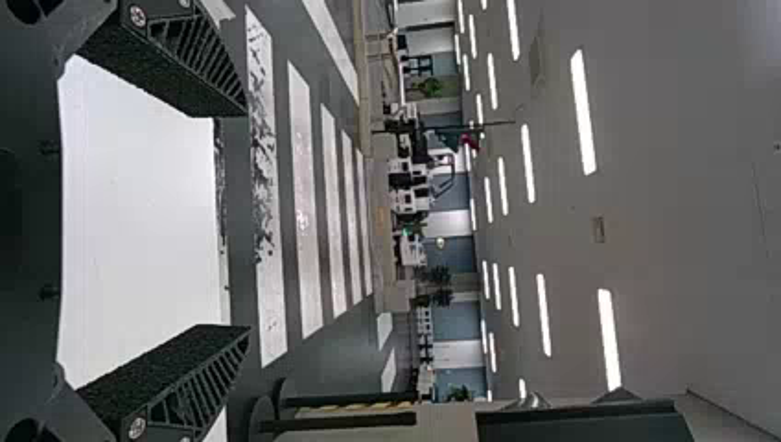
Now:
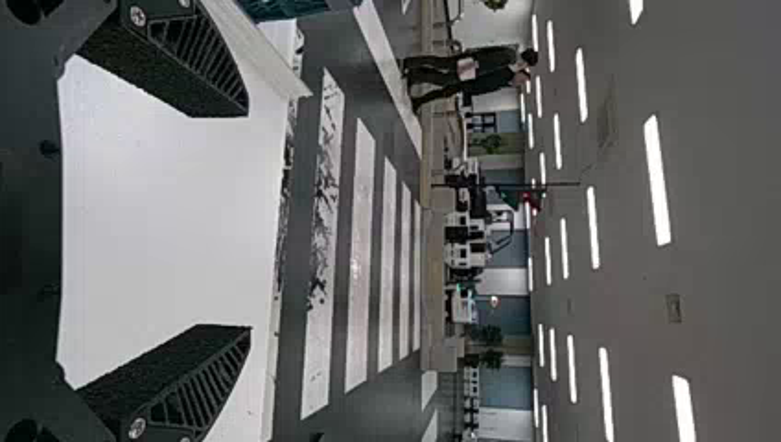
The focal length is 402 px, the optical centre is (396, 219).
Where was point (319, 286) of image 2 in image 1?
[266, 238]
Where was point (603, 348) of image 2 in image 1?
[540, 275]
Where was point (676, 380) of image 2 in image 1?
[601, 293]
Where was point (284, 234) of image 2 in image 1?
[222, 187]
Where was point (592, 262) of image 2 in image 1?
[528, 197]
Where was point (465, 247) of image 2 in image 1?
[409, 193]
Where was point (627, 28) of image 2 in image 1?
out of view
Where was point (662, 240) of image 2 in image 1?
[588, 169]
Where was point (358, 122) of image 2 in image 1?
[289, 67]
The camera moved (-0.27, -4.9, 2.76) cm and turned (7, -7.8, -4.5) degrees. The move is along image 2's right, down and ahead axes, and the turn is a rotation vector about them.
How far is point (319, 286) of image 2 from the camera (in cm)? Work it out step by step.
In image 1: (266, 238)
Lens distortion: small
Corrected for the turn = (266, 238) rotated by (-7, 7.8, 4.5) degrees = (320, 278)
Parallax in y = 278 - 286 = -8 px, too small to triangulate
Depth ~ 258.8 cm
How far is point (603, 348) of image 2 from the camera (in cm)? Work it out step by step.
In image 1: (540, 275)
Lens distortion: small
Corrected for the turn = (540, 275) rotated by (-7, 7.8, 4.5) degrees = (603, 346)
Parallax in y = 346 - 348 = -2 px, too small to triangulate
Depth ~ 576.0 cm
